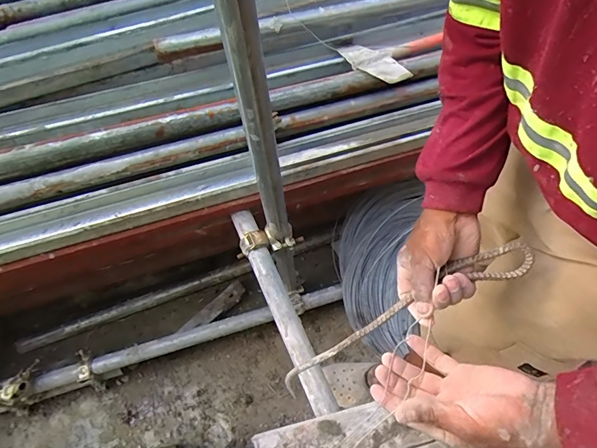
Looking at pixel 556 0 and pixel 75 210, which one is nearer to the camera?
pixel 556 0

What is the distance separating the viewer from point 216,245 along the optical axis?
125.8 cm

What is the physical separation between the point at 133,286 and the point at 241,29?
3.540ft

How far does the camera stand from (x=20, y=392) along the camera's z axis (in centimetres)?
103.7

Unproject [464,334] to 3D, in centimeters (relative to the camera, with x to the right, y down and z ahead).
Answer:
(27.1, 17.9, 62.4)

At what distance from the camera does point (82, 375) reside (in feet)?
3.58

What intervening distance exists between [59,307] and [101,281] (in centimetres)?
14.9

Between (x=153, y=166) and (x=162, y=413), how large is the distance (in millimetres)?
756

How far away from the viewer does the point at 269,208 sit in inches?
29.83

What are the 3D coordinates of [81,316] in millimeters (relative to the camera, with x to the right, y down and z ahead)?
(-707, 300, 1248)

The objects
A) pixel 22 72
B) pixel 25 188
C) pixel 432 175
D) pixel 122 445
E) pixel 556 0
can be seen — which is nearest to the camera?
pixel 556 0

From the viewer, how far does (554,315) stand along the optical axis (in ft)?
1.60

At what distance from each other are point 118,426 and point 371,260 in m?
0.89

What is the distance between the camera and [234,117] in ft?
2.73

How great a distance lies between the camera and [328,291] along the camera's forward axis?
1180 millimetres

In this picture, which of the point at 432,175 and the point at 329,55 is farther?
the point at 329,55

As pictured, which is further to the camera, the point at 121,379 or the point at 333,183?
the point at 121,379

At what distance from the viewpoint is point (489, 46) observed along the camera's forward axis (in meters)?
0.38

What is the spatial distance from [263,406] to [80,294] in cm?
68.4

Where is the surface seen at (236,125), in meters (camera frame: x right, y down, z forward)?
(-0.139, -0.220, 0.841)

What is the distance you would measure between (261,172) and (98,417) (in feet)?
3.16

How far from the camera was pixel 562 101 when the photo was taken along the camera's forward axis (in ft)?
0.94

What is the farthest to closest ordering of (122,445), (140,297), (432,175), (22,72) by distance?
(140,297) → (122,445) → (22,72) → (432,175)
